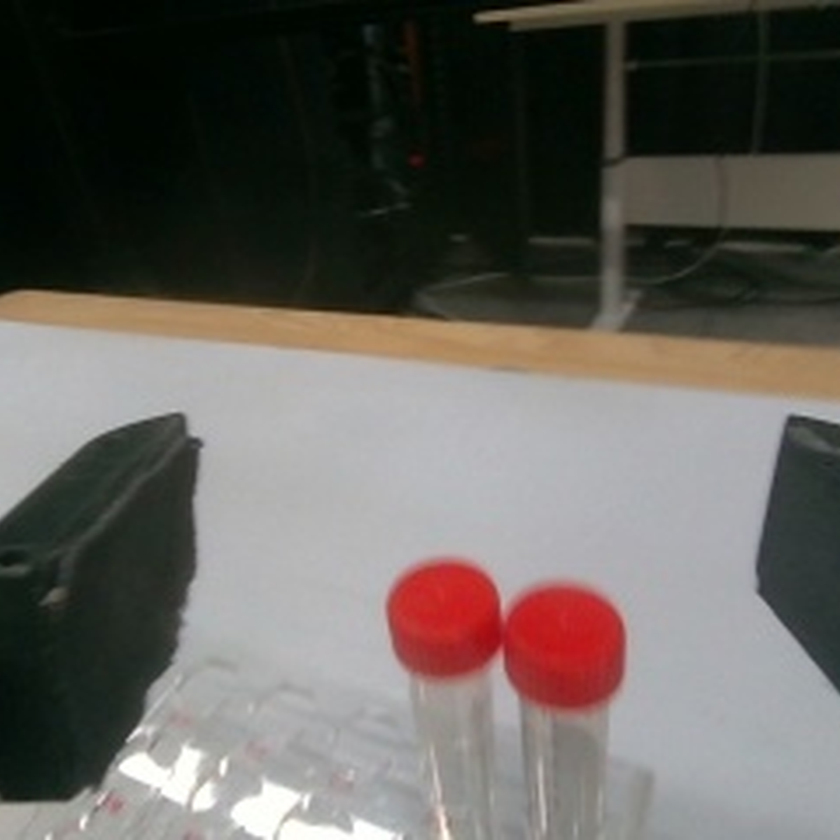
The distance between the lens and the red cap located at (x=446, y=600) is 13.6 cm.
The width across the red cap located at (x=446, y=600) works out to 1.9 cm.
